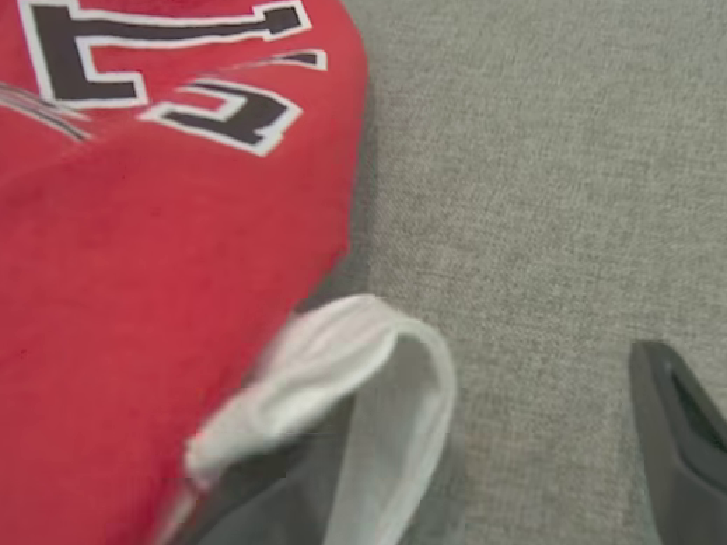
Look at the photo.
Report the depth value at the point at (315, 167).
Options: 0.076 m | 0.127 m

0.127 m

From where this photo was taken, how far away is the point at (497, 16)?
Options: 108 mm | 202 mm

202 mm

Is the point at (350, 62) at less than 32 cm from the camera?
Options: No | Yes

Yes

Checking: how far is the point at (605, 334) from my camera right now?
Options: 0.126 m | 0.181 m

0.126 m

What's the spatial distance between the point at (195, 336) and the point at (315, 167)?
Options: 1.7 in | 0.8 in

1.7 in

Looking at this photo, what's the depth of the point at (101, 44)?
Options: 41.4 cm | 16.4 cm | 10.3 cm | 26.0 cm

16.4 cm

